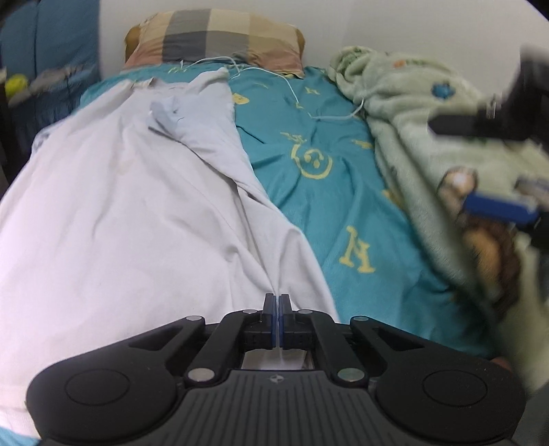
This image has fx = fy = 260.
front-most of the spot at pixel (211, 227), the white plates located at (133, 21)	no white plates in view
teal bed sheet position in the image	(326, 192)
